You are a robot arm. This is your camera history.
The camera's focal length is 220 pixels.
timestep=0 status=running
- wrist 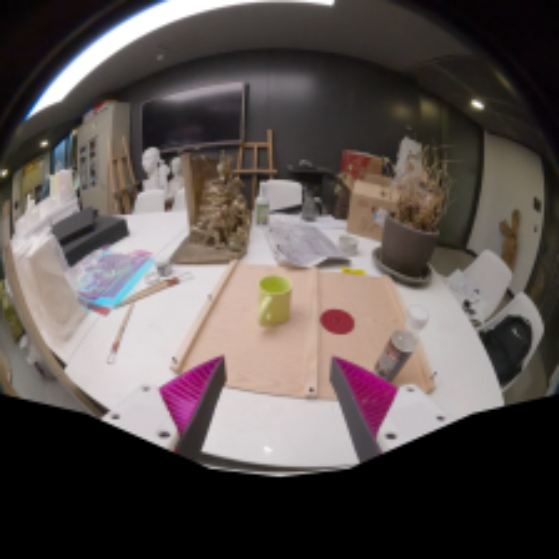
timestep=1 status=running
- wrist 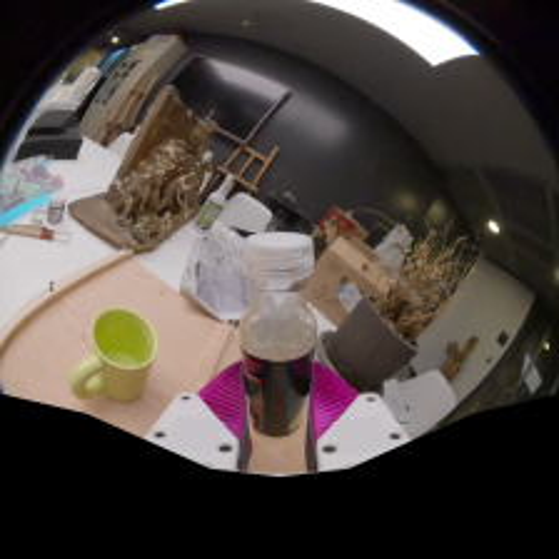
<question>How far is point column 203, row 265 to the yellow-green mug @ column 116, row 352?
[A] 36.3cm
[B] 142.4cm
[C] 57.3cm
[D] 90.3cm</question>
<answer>[A]</answer>
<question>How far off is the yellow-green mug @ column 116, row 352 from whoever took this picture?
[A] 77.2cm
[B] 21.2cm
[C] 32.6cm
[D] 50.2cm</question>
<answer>[B]</answer>
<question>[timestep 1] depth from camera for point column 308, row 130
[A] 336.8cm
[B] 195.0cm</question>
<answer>[B]</answer>
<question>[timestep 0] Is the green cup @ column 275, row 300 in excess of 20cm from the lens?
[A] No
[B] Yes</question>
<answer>[B]</answer>
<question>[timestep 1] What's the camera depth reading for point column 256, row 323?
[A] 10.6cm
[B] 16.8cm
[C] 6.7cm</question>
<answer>[A]</answer>
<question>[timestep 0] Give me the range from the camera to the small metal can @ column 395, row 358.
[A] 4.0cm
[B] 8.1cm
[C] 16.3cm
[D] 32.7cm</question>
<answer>[D]</answer>
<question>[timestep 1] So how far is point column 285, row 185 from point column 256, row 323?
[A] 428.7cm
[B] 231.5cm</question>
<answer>[B]</answer>
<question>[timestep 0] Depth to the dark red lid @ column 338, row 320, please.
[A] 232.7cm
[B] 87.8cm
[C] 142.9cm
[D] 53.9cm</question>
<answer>[D]</answer>
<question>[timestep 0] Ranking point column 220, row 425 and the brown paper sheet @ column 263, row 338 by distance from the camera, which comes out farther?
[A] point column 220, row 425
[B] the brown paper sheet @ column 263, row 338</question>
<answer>[B]</answer>
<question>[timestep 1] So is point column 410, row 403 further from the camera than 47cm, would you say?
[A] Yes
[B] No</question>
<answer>[A]</answer>
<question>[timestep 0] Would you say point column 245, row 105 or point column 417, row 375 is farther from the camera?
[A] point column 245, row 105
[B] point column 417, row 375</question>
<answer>[A]</answer>
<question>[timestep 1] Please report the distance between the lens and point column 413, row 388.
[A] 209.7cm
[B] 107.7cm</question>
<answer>[B]</answer>
